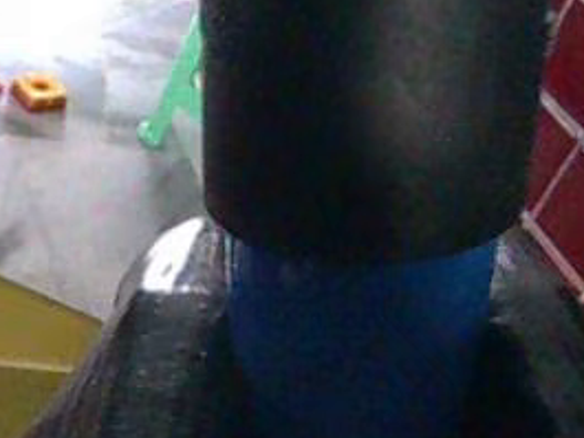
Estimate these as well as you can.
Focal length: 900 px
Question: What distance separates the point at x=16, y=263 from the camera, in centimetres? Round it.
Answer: 119

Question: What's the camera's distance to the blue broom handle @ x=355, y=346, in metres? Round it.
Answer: 0.06

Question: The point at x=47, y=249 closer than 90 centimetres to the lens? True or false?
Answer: False.

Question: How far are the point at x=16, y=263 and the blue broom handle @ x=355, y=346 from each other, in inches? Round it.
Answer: 47

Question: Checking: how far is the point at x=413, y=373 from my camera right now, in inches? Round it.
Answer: 3

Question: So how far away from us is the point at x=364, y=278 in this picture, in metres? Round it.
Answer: 0.06

